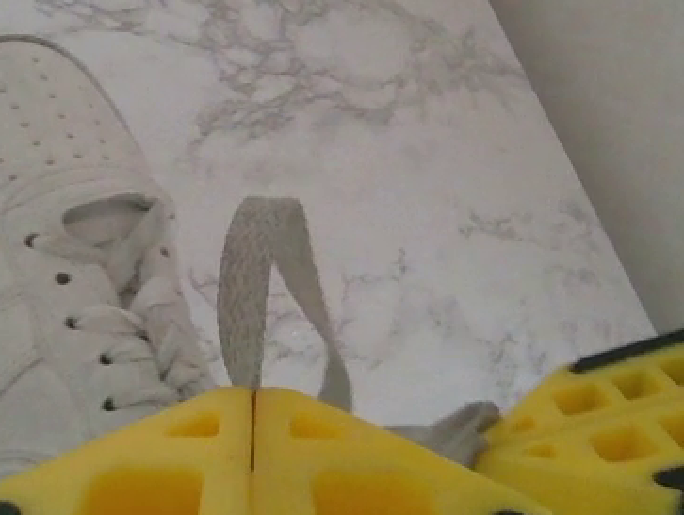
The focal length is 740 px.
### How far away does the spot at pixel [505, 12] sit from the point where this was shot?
Roughly 69.0 cm from the viewpoint.

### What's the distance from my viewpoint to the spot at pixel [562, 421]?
It's 16.7 cm away.

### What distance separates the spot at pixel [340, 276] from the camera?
Approximately 37.0 cm.

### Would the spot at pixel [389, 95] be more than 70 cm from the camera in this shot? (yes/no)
No.

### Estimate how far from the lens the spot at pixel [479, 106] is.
I'd say 55.2 cm.

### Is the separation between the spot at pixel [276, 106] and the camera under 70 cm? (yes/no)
Yes.

